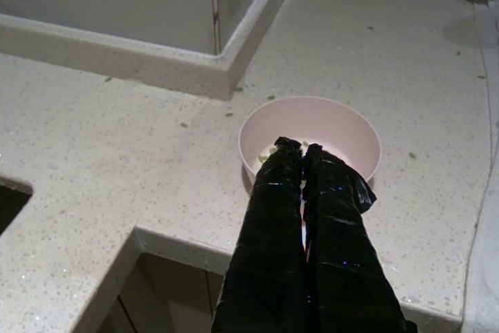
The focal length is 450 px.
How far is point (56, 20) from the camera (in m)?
0.467
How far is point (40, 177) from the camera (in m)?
0.395
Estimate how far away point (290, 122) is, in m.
0.422
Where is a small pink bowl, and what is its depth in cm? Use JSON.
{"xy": [313, 120], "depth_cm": 42.0}
